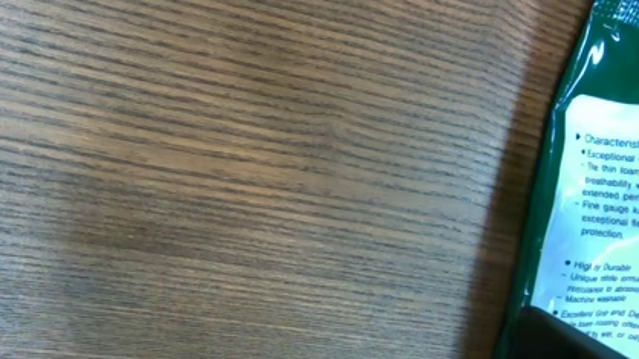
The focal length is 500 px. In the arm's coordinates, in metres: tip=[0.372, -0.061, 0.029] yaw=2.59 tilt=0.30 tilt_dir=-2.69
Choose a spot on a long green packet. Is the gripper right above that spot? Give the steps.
Long green packet: pixel (627, 261)
Going straight down, the gripper lands at: (222, 256)
Offset right in the picture ≈ 0.114 m
Offset up in the picture ≈ -0.002 m
Picture right, in the arm's axes = (cos(yaw), sin(yaw)) = (cos(2.59), sin(2.59)) = (-0.852, 0.524)
Picture up, in the arm's axes = (-sin(yaw), cos(yaw)) = (-0.524, -0.852)
Move = offset right × picture right + offset up × picture up = 0.114 × (-0.852, 0.524) + (-0.002) × (-0.524, -0.852) = (-0.096, 0.061) m
Goal = tip + move = (0.372, -0.061) + (-0.096, 0.061) = (0.276, 0.000) m
Length of the move = √((-0.096)² + 0.061²) = 0.114 m
Lined up (within 0.02 m)? 0.114 ≥ 0.02, so no
